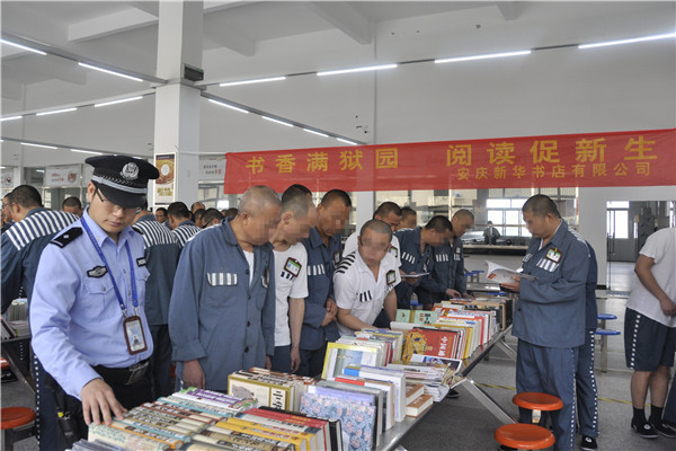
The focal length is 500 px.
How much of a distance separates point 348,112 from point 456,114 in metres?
2.32

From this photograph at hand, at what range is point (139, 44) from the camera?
1107cm

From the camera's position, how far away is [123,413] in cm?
145

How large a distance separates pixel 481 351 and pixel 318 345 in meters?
1.03

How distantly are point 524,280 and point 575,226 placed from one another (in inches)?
278

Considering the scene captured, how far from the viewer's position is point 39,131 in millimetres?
14328

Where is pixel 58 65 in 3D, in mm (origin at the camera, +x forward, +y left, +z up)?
(12016, 6726, 3830)

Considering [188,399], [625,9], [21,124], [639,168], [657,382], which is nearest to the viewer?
[188,399]

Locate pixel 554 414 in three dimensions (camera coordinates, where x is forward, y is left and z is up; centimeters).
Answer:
(306, -133, -115)

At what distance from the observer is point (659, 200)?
8570 millimetres

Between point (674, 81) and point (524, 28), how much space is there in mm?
2550

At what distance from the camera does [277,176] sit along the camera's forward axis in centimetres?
722

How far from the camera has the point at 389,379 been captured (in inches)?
72.2

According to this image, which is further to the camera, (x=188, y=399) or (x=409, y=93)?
(x=409, y=93)

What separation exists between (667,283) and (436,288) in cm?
196

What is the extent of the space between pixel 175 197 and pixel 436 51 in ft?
19.1

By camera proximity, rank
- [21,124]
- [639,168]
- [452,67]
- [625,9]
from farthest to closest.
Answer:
[21,124]
[452,67]
[625,9]
[639,168]

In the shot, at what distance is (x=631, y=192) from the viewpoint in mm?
8914

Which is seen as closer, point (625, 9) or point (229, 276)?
point (229, 276)

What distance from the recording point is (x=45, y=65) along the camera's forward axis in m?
12.0

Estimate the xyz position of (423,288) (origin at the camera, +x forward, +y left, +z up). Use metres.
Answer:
(4.96, -0.84, -0.62)

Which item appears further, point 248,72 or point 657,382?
point 248,72

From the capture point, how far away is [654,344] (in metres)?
3.42
